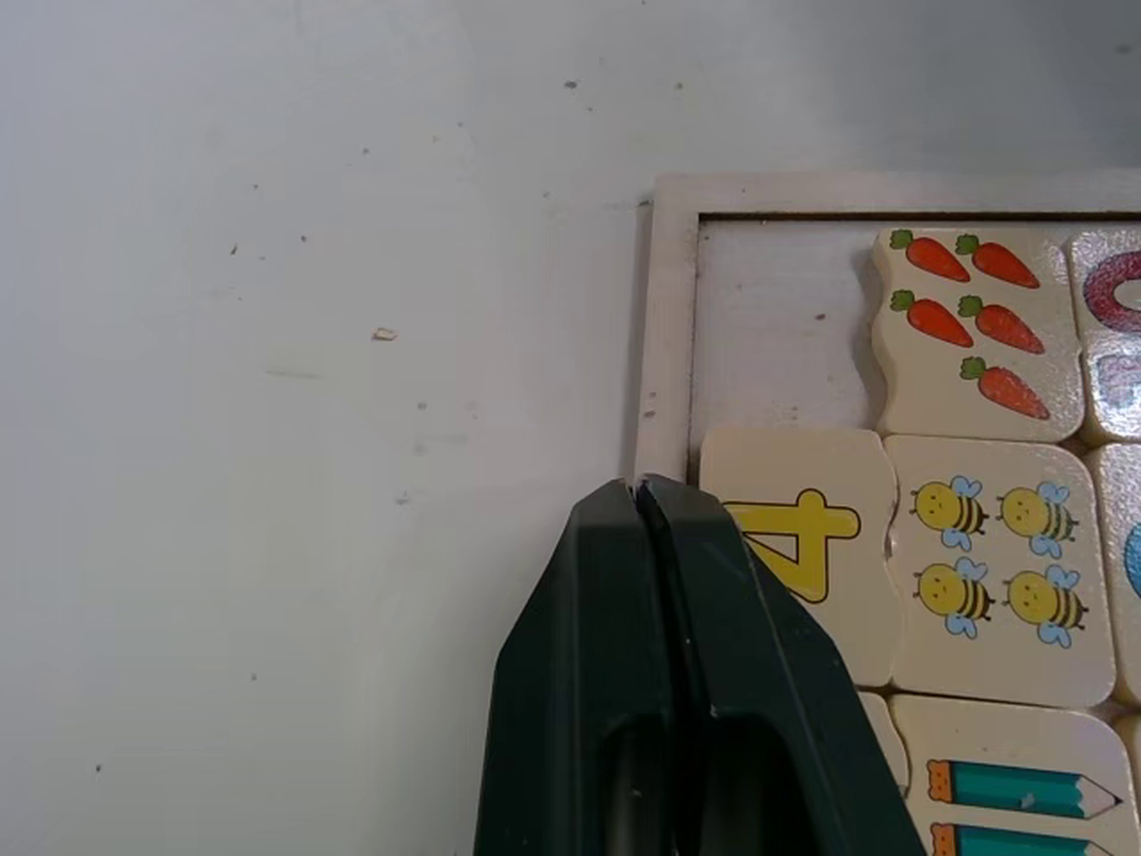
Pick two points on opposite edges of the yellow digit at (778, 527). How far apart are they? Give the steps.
Actual span ~ 1.5 cm
Endpoints: (730, 503), (827, 553)
Span in the image = sqrt((827 - 730)**2 + (553 - 503)**2) = 109 px
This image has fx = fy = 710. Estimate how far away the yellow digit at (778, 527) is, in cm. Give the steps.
Depth = focal length * actual span / span in the image = 710 * 1.5 / 109 = 9.8 cm
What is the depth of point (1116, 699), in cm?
9.0
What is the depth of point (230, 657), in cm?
10.9
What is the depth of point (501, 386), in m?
0.118
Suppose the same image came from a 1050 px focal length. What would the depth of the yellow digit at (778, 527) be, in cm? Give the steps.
Depth = focal length * actual span / span in the image = 1050 * 1.5 / 109 = 14.4 cm
